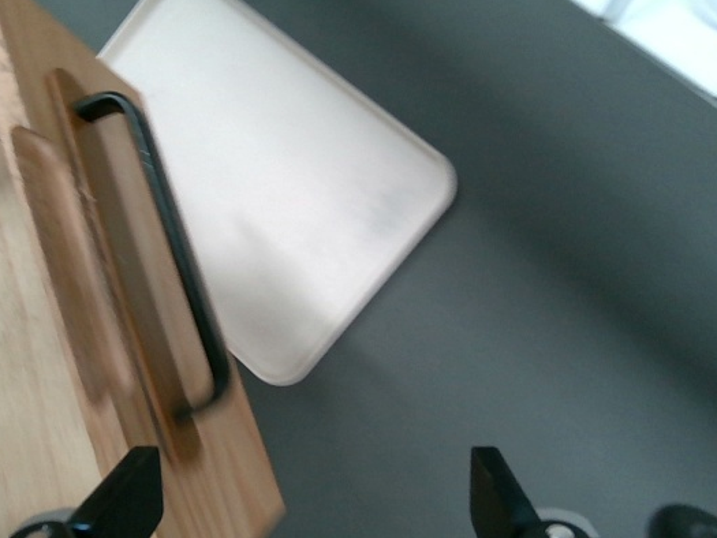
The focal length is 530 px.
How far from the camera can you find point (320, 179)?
20.12 inches

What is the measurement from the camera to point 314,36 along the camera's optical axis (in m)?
0.523

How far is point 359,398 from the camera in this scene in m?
0.491

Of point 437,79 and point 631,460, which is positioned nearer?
point 631,460

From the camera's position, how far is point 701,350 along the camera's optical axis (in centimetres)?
45.6

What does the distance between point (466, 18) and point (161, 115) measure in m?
0.318

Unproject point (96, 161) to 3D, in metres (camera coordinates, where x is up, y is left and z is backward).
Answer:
(0.048, 0.116, -0.229)

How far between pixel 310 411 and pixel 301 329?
0.078 meters

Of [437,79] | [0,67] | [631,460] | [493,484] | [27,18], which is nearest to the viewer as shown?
[493,484]

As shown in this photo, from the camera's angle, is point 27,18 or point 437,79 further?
point 437,79

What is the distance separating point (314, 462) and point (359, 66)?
1.258 feet

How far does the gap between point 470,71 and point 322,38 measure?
0.148m

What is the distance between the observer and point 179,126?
53.5 centimetres

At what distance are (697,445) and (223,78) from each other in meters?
0.554

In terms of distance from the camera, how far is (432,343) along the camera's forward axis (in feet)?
1.597

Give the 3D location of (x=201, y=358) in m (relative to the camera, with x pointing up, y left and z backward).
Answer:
(-0.041, 0.072, -0.239)

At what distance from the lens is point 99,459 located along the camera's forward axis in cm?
17.2

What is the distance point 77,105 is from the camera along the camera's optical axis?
0.753 ft

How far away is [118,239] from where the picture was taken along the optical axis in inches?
8.71

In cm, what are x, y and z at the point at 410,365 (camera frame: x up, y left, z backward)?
(-8.9, -4.8, -48.8)

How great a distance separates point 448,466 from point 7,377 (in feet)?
1.174

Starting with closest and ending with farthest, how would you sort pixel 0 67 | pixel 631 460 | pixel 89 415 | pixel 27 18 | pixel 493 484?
pixel 493 484, pixel 89 415, pixel 0 67, pixel 27 18, pixel 631 460

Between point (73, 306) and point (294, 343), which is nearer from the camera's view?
point (73, 306)
